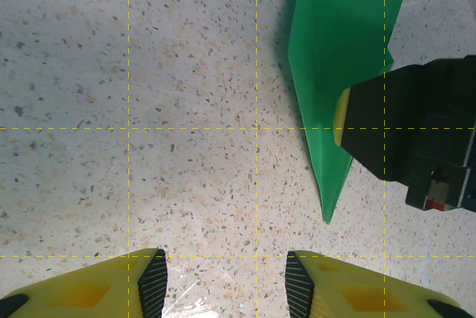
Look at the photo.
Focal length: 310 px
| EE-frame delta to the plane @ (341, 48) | Right: 8.1 cm; up: 3.8 cm; forward: 16.3 cm. |
